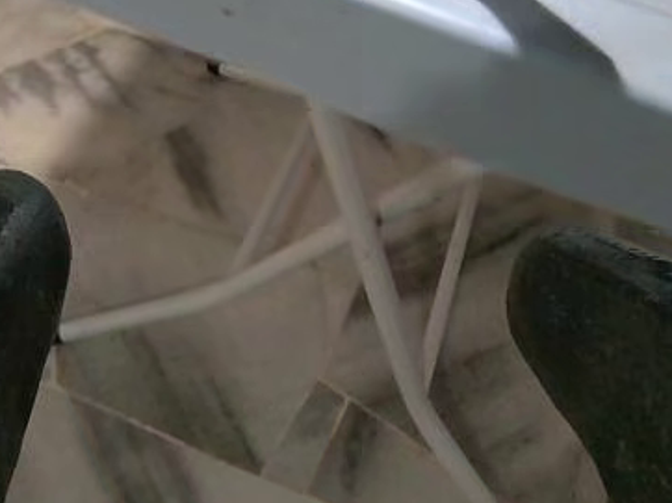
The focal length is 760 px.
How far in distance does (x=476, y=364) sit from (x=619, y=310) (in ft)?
2.852

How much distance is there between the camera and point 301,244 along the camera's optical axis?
2.197ft

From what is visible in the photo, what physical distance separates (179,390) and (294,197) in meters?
0.292

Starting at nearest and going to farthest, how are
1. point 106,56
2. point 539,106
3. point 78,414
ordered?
point 539,106, point 78,414, point 106,56

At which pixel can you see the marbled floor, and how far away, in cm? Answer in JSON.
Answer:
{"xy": [134, 127], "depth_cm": 99.6}

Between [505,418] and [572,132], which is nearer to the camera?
[572,132]

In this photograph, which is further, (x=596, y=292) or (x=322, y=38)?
(x=322, y=38)

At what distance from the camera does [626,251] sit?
0.298ft

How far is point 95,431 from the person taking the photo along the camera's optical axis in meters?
0.807

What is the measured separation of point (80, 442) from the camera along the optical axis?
799 mm

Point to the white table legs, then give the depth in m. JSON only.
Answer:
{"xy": [394, 312], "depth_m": 0.658}

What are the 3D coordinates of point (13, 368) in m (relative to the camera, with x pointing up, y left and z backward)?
(-0.012, 0.034, -0.077)

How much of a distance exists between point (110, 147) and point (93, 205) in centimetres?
9.4

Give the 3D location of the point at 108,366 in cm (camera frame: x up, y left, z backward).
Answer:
(-13.0, 25.8, -83.9)

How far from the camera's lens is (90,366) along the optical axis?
0.834 metres

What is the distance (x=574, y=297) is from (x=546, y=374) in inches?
0.47

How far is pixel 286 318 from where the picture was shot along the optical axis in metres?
0.906

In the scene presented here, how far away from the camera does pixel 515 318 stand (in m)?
0.106

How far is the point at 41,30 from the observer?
41.79 inches
